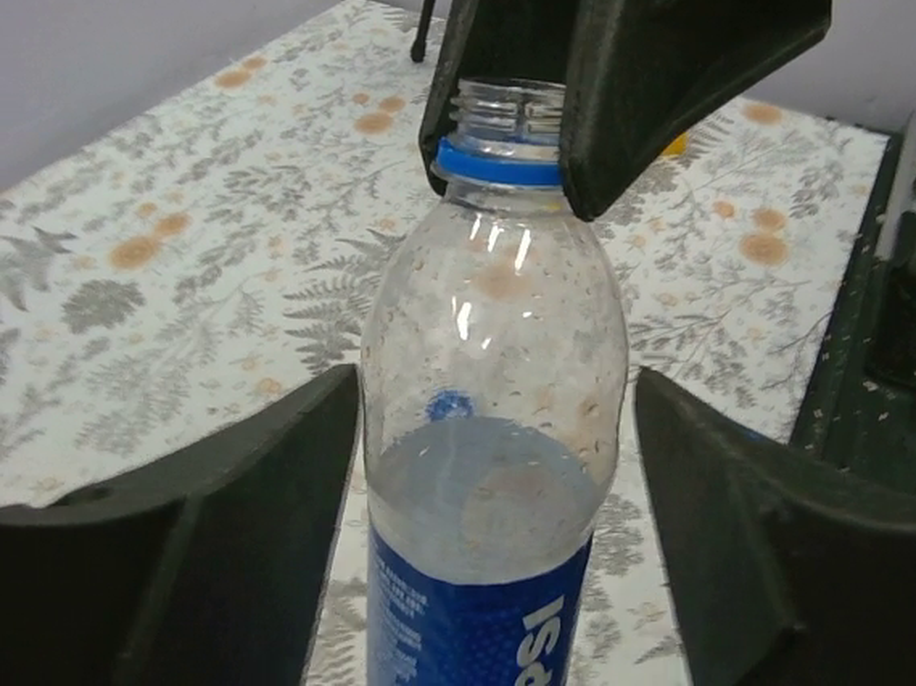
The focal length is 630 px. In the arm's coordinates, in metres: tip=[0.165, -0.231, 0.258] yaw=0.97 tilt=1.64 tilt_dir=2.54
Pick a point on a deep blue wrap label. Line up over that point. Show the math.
Deep blue wrap label: at (438, 633)
Where the gripper would land: (496, 381)
Error right in the picture ≈ -0.011 m
Error up in the picture ≈ -0.049 m
Picture right, in the arm's axes = (cos(yaw), sin(yaw)) = (cos(0.97), sin(0.97)) = (0.565, 0.825)
Picture up, in the arm's axes = (-sin(yaw), cos(yaw)) = (-0.825, 0.565)
Move = error right × picture right + error up × picture up = -0.011 × (0.565, 0.825) + (-0.049) × (-0.825, 0.565) = (0.034, -0.037) m
Target = tip + move = (0.165, -0.231) + (0.034, -0.037) = (0.199, -0.268) m
Length of the move = √(0.034² + (-0.037)²) = 0.050 m
Lined up before the move (within 0.02 m)? 0.050 ≥ 0.02, so no
